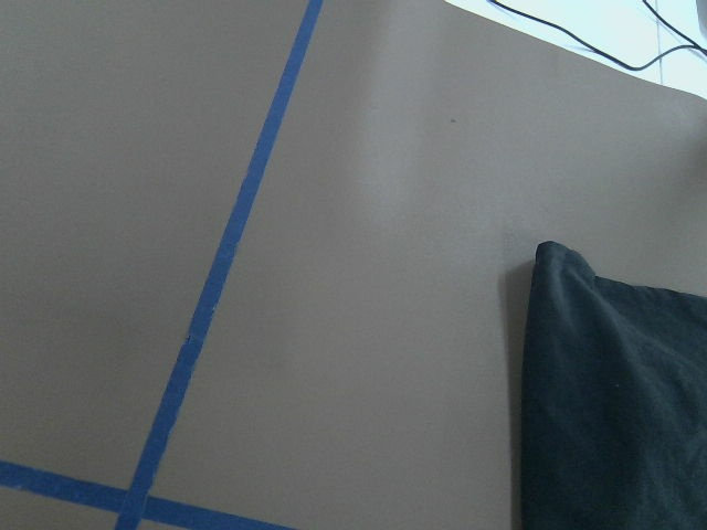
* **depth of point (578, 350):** 31.2 cm
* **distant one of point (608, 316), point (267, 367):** Point (608, 316)
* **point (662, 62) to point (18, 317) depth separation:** 37.9 cm
